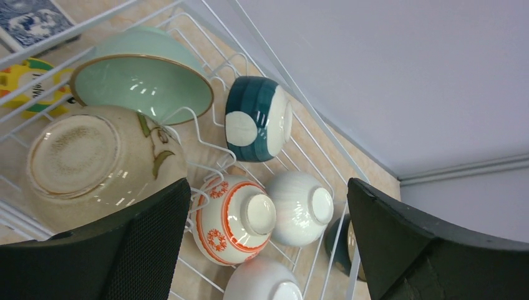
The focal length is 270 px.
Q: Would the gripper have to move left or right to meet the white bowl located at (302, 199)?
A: right
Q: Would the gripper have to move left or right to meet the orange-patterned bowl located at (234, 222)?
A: left
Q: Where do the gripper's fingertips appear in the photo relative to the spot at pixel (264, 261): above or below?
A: above
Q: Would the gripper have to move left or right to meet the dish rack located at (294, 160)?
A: right
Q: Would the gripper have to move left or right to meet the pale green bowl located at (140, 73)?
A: left
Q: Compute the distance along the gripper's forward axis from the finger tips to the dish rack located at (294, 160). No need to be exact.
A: 23 cm
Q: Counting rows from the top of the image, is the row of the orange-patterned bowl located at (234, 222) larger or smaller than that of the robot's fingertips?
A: larger
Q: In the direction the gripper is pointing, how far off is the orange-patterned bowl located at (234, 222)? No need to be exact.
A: 5 cm
